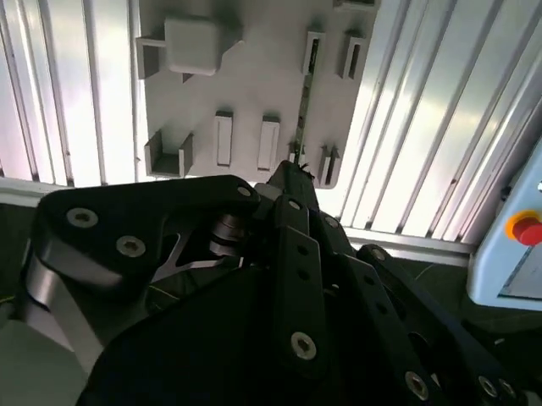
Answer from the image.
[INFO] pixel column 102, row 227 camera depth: 7.3 centimeters.
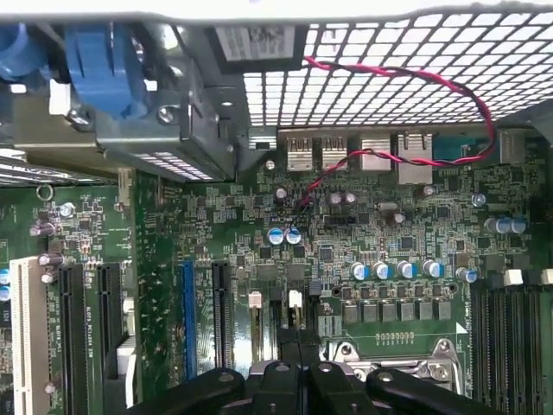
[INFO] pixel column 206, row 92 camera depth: 10.1 centimeters.
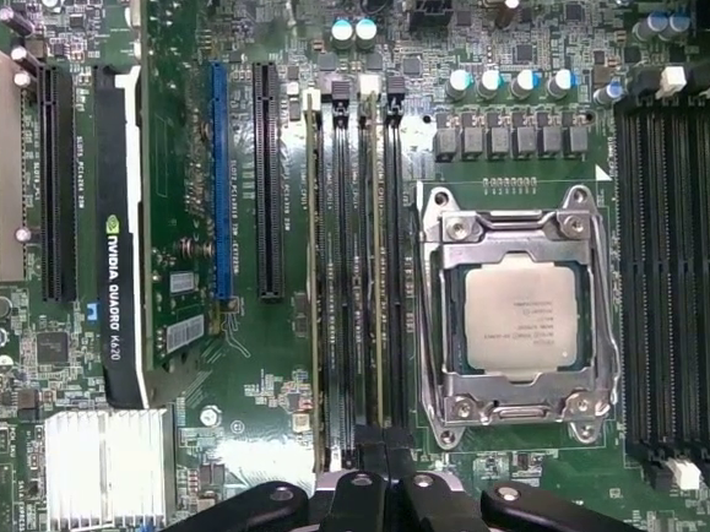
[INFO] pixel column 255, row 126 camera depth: 18.6 centimeters.
